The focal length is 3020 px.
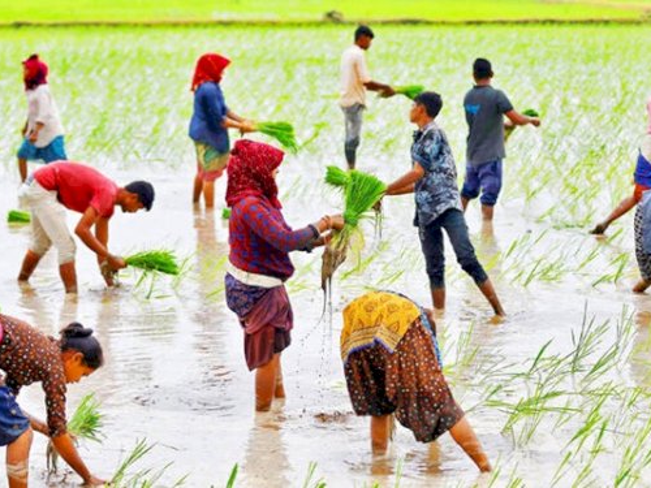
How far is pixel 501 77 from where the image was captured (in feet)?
139

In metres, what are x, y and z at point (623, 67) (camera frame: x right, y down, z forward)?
(4.54, -2.70, 46.04)

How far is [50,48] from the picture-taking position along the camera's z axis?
5406 cm

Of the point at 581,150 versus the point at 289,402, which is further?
the point at 581,150

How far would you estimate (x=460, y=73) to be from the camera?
4473 cm

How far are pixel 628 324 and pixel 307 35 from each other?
4972 cm

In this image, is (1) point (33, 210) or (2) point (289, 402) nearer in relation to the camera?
(2) point (289, 402)

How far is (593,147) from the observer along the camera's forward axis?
2827 cm

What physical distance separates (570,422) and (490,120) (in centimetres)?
805

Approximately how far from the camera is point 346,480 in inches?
428

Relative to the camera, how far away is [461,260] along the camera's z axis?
1525 centimetres

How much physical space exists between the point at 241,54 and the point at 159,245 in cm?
3258

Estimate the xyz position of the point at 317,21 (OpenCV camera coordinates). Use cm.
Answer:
(-21, -546, 7407)

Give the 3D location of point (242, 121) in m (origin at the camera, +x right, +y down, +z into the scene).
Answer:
(-0.53, -0.79, 19.52)

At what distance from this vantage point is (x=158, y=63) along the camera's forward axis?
156 feet

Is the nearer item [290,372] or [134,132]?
[290,372]

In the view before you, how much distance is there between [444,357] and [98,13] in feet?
211

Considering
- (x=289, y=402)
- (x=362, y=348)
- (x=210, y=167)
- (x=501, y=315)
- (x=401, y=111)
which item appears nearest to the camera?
(x=362, y=348)

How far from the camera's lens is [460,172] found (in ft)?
84.8

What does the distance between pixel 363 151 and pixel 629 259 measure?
1036 centimetres

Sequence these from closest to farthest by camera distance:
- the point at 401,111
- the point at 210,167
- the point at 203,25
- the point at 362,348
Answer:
the point at 362,348
the point at 210,167
the point at 401,111
the point at 203,25

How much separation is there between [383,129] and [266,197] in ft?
62.8

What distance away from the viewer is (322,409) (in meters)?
12.7
